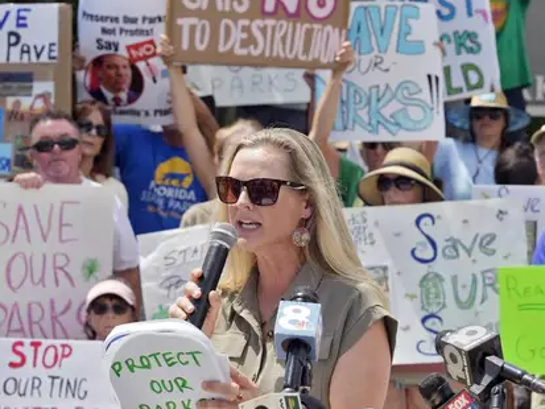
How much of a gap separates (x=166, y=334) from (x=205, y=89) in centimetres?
1004

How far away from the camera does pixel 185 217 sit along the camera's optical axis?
11.9m

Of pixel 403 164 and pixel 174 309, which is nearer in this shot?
pixel 174 309

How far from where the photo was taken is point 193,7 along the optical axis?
12.9 meters

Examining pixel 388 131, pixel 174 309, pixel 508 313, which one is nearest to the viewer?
pixel 174 309

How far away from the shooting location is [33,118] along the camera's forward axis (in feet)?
42.6

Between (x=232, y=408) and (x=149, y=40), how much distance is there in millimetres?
8815

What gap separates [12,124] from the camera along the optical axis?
43.5 feet

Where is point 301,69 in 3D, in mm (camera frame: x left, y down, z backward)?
(-153, -713, -13787)

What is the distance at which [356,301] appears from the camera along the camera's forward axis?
6078 mm

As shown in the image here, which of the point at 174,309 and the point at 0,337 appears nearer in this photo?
the point at 174,309

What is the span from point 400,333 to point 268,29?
1789 mm

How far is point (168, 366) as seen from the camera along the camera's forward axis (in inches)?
195

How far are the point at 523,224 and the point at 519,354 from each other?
3.55ft

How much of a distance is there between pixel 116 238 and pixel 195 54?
109 centimetres

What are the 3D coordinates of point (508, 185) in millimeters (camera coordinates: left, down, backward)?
(-1168, -95, -12928)

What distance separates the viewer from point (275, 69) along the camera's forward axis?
14371mm

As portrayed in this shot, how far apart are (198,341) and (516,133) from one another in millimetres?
9689

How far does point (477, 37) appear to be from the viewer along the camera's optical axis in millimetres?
14305

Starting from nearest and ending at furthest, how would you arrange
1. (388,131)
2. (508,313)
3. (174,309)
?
1. (174,309)
2. (508,313)
3. (388,131)

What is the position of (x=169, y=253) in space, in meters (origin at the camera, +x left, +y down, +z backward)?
(0.46, 0.22, -11.81)

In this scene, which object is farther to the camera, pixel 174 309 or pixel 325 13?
pixel 325 13

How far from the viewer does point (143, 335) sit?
490cm
